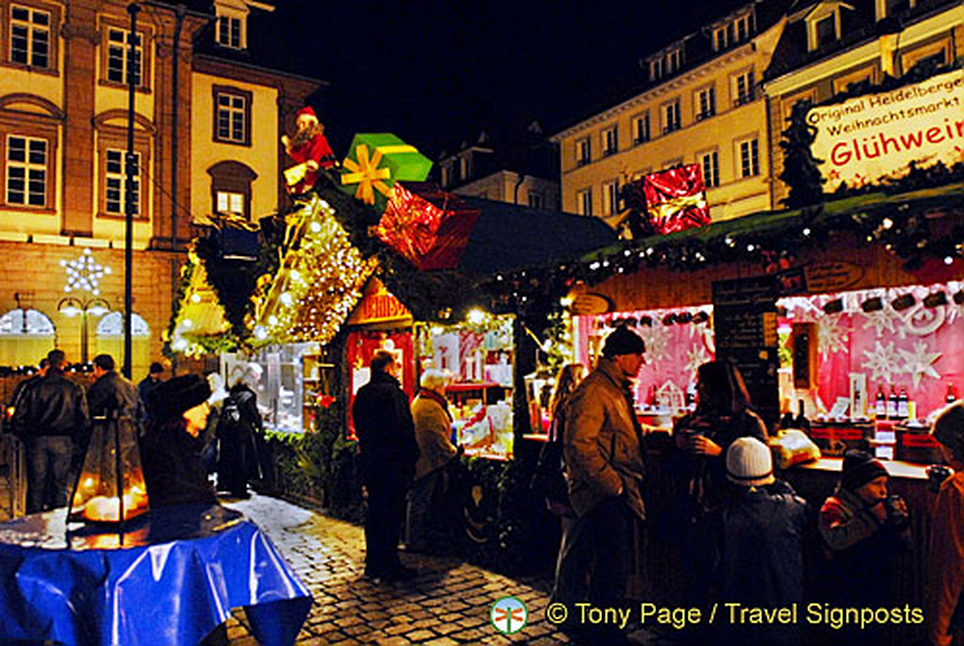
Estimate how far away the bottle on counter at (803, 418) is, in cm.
560.5
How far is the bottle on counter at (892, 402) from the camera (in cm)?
625.0
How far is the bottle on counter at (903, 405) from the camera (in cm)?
616.8
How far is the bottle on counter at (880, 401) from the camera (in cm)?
633.6
